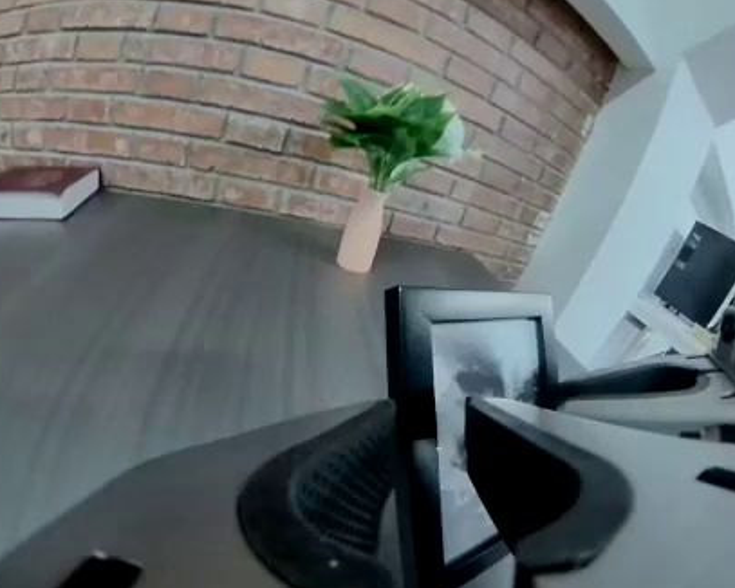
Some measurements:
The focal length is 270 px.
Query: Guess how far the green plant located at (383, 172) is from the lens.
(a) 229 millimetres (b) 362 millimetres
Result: b
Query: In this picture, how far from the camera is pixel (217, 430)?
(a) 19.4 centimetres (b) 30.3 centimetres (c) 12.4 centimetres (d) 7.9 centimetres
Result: a
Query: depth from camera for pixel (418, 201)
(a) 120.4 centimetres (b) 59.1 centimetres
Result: b
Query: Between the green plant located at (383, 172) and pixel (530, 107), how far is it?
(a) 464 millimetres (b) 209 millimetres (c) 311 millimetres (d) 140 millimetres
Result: a
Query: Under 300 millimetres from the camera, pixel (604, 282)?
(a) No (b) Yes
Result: a
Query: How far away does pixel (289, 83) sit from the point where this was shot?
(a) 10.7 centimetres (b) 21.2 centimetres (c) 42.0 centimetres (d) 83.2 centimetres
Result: c
